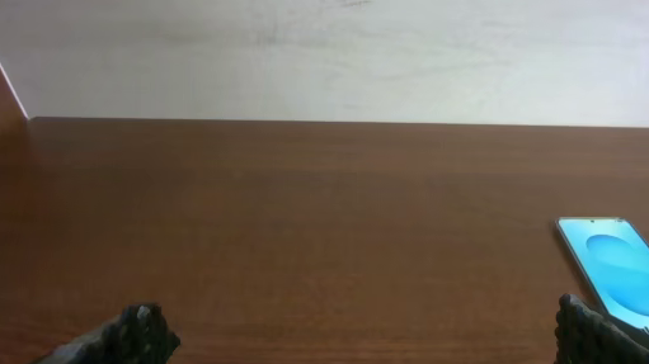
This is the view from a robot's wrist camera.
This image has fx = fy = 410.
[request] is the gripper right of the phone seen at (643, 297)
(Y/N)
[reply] N
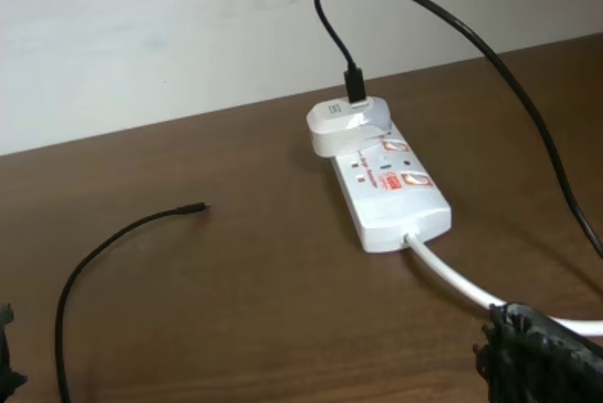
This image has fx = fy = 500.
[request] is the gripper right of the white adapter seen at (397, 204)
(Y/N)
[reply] N
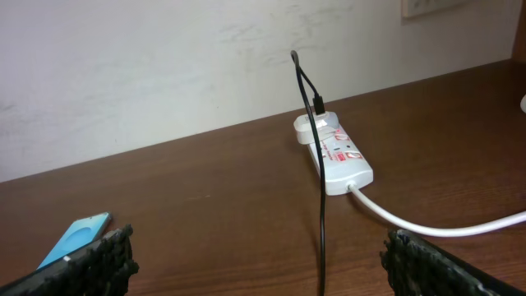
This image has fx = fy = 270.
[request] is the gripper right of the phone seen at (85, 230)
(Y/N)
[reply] Y
